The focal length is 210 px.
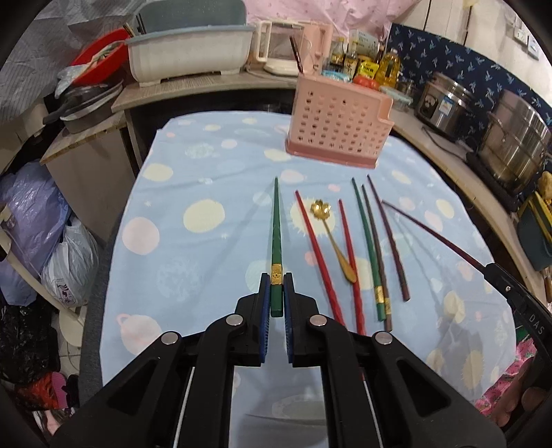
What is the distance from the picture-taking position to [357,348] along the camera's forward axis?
67 millimetres

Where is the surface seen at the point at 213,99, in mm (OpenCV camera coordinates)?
(-186, -370, 533)

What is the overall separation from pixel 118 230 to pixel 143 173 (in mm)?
109

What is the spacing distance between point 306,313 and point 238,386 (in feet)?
0.389

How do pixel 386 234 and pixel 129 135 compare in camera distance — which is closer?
pixel 386 234

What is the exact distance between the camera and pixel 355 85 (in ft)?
1.016

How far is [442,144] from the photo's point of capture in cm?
56.4

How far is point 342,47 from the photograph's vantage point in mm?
827

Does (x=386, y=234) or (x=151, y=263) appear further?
(x=386, y=234)

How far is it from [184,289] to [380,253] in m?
0.233

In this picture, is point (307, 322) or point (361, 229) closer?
point (307, 322)

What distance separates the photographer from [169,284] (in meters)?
0.187

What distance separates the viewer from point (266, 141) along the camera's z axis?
15.33 inches

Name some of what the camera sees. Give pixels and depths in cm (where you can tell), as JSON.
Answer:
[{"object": "pink perforated utensil basket", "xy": [340, 127], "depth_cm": 32.4}, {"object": "white tub", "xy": [189, 51], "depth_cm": 42.7}, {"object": "green chopstick", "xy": [276, 234]}, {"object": "gold spoon", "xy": [331, 234], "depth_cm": 26.0}, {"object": "spotted blue cloth", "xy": [193, 179], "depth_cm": 29.0}]

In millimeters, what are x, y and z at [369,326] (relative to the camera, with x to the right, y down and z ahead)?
(96, 106, 186)

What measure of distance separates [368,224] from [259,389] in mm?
244

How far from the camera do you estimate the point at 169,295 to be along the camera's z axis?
0.181 m

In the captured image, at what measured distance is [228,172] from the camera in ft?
1.021
